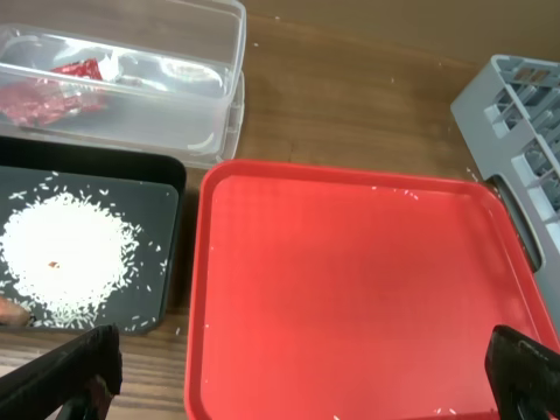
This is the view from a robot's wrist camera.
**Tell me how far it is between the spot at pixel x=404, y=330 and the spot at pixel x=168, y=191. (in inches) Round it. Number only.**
12

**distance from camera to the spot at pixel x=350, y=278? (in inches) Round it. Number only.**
16

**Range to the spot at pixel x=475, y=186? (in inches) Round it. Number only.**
20

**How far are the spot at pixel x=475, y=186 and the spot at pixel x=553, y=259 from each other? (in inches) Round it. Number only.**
5

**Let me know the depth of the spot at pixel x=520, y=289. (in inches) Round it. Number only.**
18

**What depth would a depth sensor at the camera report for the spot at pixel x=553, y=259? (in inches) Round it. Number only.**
17

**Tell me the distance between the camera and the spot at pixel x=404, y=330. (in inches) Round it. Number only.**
16

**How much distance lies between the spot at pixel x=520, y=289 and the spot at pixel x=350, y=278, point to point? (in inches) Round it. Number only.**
9

